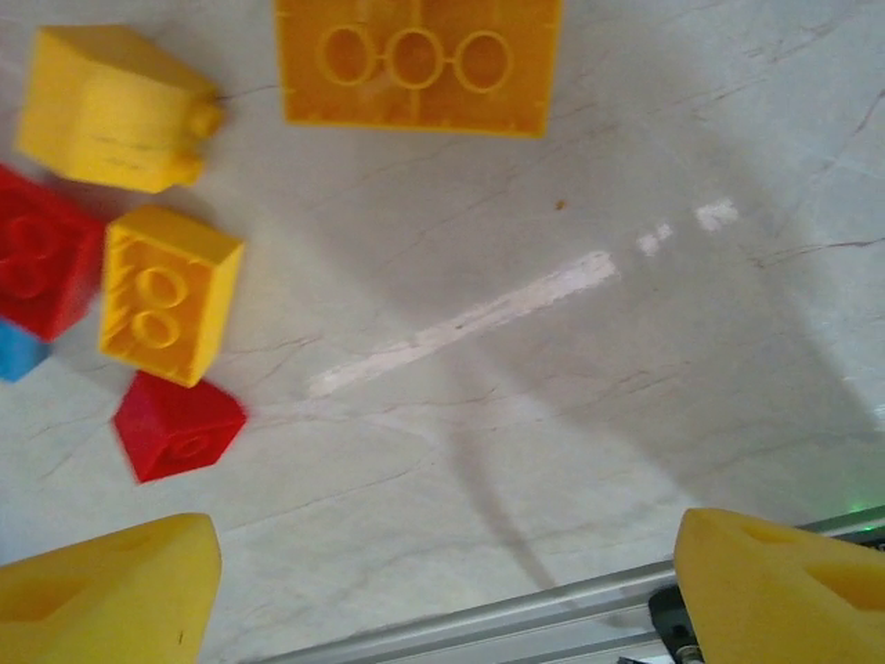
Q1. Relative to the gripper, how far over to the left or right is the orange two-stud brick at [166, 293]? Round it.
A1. Left: 3 inches.

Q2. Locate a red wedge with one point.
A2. [177, 426]

